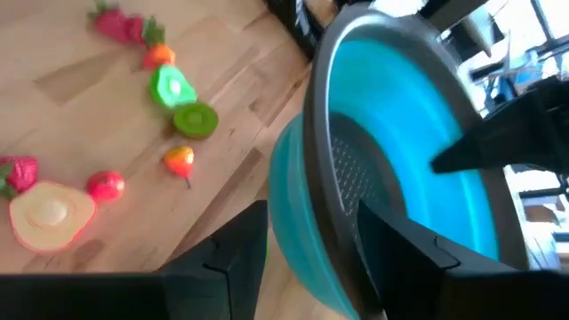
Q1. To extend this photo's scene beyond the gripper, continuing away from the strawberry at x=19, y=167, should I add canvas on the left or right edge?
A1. right

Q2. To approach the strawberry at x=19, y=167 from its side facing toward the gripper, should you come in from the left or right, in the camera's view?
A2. right

